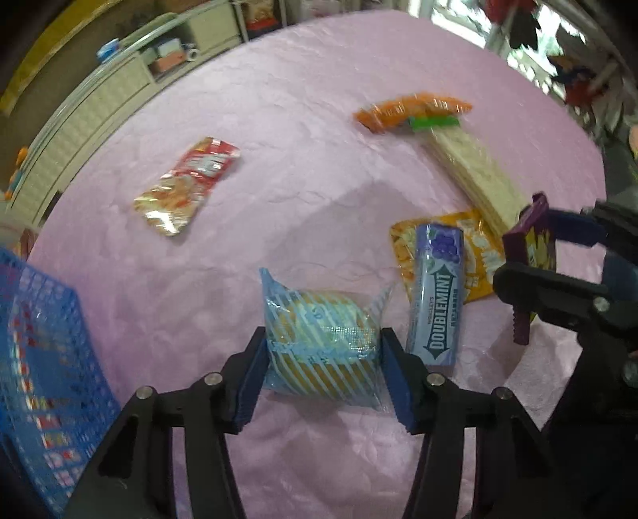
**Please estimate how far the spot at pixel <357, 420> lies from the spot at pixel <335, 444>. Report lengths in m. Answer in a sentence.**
As the crow flies, the spot at pixel <357, 420> to the spot at pixel <335, 444> is 0.020 m.

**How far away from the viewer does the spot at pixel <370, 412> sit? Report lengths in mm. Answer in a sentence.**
The distance from the camera to the spot at pixel <370, 412> is 119 mm.

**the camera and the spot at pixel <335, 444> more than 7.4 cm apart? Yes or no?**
yes

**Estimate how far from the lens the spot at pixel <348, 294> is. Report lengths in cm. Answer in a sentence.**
Seen from the camera, the spot at pixel <348, 294> lies at a depth of 11.4 cm.

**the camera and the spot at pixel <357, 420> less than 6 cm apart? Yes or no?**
no

